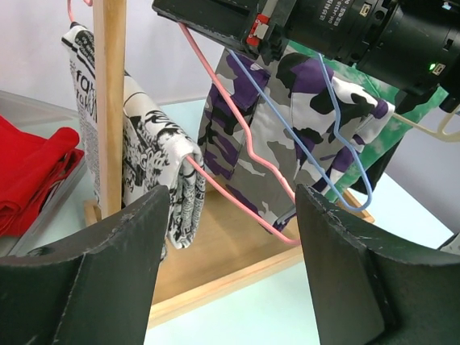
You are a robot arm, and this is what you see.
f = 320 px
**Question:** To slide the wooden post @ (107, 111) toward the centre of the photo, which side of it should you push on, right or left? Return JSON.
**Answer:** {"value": "left"}

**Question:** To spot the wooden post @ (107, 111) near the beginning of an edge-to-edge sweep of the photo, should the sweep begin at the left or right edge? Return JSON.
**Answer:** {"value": "left"}

